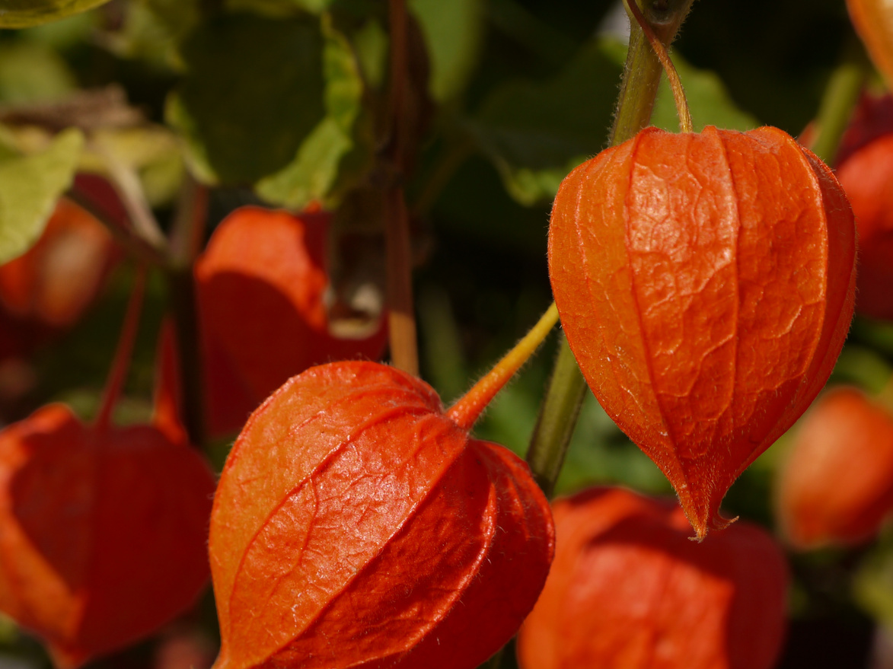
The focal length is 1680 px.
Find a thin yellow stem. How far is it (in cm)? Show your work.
Pixel: (501, 373)
Edge pixels: (455, 422), (557, 310)
Apparent size = √((557 - 455)² + (422 - 310)²) = 151 px
Real size ≈ 2.1 cm
Distance from the camera = focal length · real size / apparent size = 1680 · 2.1 / 151 = 23.4 cm
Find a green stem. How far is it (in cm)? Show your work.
Pixel: (837, 109)
Edge pixels: (820, 159), (852, 64)
Apparent size = √((852 - 820)² + (159 - 64)²) = 100 px
Real size ≈ 1.8 cm
Distance from the camera = focal length · real size / apparent size = 1680 · 1.8 / 100 = 30.2 cm
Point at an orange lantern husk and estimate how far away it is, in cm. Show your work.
Pixel: (703, 295)
Edge pixels: (700, 134), (706, 532)
Apparent size = √((706 - 700)² + (532 - 134)²) = 398 px
Real size ≈ 4.9 cm
Distance from the camera = focal length · real size / apparent size = 1680 · 4.9 / 398 = 20.7 cm
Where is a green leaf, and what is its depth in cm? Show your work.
Pixel: (579, 119)
Edge pixels: (478, 144), (722, 84)
Apparent size = √((722 - 478)² + (144 - 84)²) = 251 px
Real size ≈ 4.6 cm
Distance from the camera = focal length · real size / apparent size = 1680 · 4.6 / 251 = 30.8 cm
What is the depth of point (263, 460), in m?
0.22
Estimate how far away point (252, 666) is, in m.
0.22
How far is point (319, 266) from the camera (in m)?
0.29
